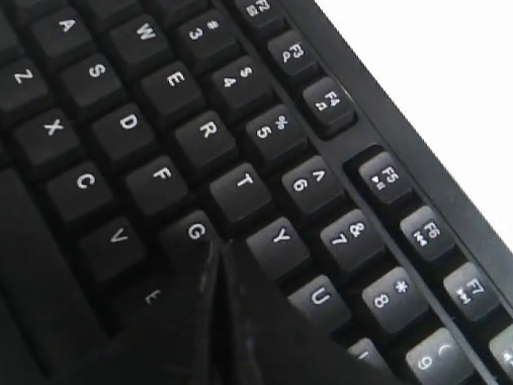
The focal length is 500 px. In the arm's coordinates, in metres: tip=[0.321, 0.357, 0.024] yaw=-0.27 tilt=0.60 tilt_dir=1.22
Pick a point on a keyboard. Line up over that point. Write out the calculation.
Keyboard: at (110, 105)
Where the gripper would land: (214, 303)
Error right in the picture ≈ -0.031 m
Error up in the picture ≈ 0.056 m
Picture right, in the arm's axes = (cos(yaw), sin(yaw)) = (cos(-0.27), sin(-0.27)) = (0.964, -0.267)
Picture up, in the arm's axes = (-sin(yaw), cos(yaw)) = (0.267, 0.964)
Move = error right × picture right + error up × picture up = -0.031 × (0.964, -0.267) + 0.056 × (0.267, 0.964) = (-0.015, 0.062) m
Target = tip + move = (0.321, 0.357) + (-0.015, 0.062) = (0.306, 0.419) m
Length of the move = √((-0.015)² + 0.062²) = 0.064 m
Already lined up (within 0.02 m)? 0.064 ≥ 0.02, so no
